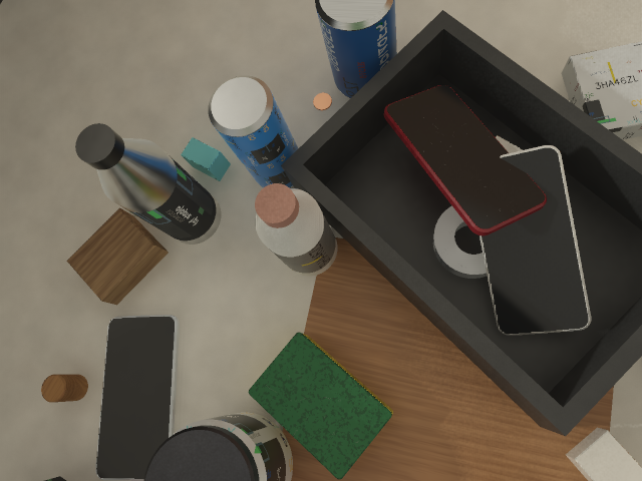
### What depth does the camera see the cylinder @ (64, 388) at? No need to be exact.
48 cm

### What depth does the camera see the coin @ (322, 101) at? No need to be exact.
55 cm

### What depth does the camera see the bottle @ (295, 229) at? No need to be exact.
39 cm

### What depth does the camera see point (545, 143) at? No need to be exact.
48 cm

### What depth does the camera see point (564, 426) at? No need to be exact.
37 cm

